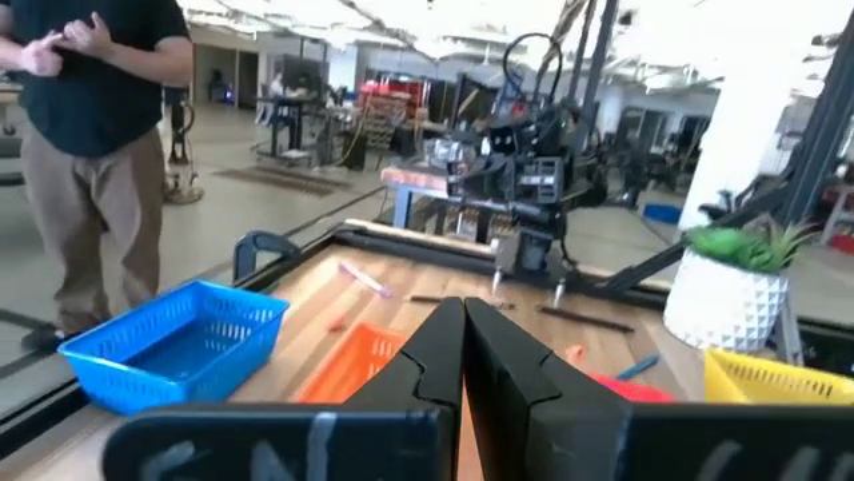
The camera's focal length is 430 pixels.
Query: If the blue bin at (176,353) were pushed a little toward the right edge of the frame, would it get farther from the centre?
Result: no
Query: Is a small leftward camera yaw a good way to centre the blue bin at (176,353)?
Result: yes
